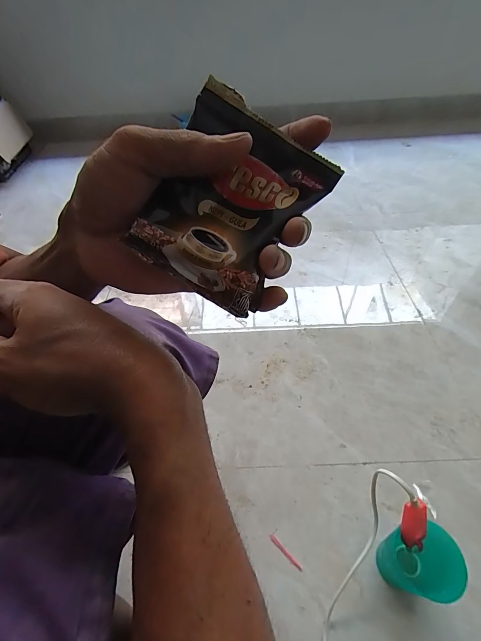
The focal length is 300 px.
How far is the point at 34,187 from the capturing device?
1.281 metres

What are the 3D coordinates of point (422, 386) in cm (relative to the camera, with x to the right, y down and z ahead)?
(36.9, 13.3, 61.8)

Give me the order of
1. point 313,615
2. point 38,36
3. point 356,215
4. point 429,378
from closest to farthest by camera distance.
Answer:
point 313,615
point 429,378
point 356,215
point 38,36

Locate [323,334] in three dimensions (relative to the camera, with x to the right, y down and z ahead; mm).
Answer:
(193, 32, 710)

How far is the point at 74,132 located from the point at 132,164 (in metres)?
1.844

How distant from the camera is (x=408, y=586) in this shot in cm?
37.0

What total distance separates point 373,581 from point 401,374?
363mm

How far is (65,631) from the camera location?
0.428 ft

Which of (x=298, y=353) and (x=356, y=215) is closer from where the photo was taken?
(x=298, y=353)

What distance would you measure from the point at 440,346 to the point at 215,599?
71.2 centimetres

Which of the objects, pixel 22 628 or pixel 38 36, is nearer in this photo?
pixel 22 628

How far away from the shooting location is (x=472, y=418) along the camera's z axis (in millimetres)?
568

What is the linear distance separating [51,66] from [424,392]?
6.280 feet

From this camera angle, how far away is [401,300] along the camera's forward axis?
30.47 inches

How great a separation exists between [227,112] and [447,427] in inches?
25.13

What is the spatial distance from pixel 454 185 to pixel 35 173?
1.709m

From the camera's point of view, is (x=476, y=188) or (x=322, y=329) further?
(x=476, y=188)

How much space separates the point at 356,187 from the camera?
1157 mm

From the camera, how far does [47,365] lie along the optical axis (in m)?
0.150

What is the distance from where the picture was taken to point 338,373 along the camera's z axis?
2.111ft

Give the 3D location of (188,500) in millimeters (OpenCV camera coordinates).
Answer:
(-24, 81, 138)

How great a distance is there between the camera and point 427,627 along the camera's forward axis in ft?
1.295

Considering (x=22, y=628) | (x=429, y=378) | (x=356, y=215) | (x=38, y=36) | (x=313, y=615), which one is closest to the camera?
(x=22, y=628)
